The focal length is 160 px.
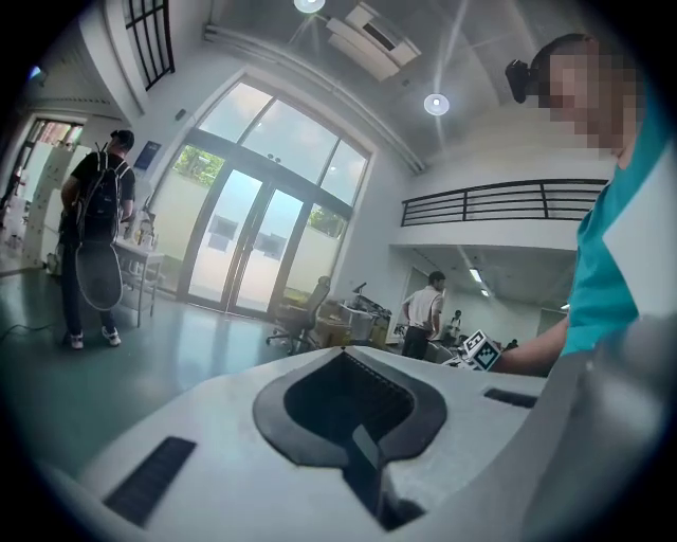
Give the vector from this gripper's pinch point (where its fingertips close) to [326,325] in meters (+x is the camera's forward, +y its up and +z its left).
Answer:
(2.310, -0.844, 0.237)

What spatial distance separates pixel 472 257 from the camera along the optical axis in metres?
3.340

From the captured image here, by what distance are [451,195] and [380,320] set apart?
125.76 inches

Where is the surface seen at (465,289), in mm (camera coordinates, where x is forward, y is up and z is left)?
(5436, -845, -5034)

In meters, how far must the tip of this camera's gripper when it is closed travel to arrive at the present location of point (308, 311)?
2.251

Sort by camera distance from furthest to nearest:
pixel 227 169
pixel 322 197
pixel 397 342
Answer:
pixel 397 342 > pixel 322 197 > pixel 227 169

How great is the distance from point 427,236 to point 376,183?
1.762m

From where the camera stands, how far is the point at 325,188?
3175 millimetres

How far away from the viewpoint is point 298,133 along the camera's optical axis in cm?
270.7

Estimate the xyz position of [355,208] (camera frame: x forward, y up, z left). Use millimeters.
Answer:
(3468, 1375, -340)

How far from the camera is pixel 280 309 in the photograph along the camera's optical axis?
2139 mm

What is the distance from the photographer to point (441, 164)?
3.382 m

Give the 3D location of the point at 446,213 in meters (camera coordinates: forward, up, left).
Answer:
(3.009, 1.211, -2.315)

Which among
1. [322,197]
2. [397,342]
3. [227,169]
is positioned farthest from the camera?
[397,342]

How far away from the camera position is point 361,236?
3465mm

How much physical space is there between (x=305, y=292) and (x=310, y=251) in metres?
0.840

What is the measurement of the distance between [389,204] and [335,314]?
2.986 metres

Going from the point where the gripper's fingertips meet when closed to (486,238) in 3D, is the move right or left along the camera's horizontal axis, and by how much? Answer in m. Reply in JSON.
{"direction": "right", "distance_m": 2.446}

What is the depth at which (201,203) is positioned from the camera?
6.576 feet

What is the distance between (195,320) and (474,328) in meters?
7.638

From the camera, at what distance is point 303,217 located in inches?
117.48

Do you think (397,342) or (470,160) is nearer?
(470,160)

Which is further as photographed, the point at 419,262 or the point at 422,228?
the point at 419,262

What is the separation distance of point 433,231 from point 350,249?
178.5 cm

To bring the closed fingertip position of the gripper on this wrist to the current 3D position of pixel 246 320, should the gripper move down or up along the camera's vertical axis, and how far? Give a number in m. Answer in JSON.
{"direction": "down", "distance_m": 0.845}

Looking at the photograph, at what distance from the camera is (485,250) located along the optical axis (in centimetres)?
279.1
